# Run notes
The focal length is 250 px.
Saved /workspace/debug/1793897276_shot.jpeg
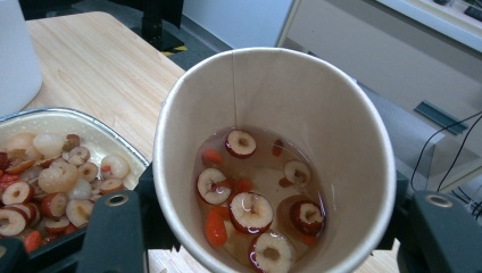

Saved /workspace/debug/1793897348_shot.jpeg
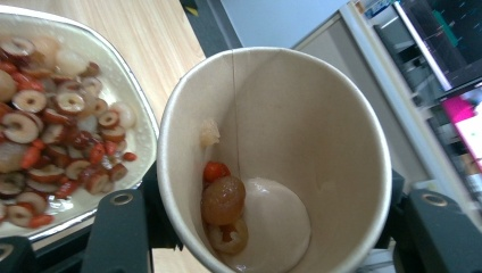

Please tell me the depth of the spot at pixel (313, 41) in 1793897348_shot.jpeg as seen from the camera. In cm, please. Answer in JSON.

{"answer_cm": 140}

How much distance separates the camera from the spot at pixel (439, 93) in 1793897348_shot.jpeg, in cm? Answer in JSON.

{"answer_cm": 143}

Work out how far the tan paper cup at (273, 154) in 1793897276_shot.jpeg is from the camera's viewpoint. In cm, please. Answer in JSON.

{"answer_cm": 12}

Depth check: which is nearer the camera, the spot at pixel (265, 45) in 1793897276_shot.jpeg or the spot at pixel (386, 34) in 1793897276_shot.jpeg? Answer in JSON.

{"answer": "spot at pixel (386, 34) in 1793897276_shot.jpeg"}

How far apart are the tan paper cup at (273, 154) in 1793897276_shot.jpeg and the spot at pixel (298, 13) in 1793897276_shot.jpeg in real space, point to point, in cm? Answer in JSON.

{"answer_cm": 144}

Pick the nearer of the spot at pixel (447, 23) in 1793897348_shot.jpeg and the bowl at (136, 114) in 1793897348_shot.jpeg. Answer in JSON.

{"answer": "bowl at (136, 114) in 1793897348_shot.jpeg"}

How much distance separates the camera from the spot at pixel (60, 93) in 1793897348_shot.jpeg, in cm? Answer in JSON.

{"answer_cm": 15}

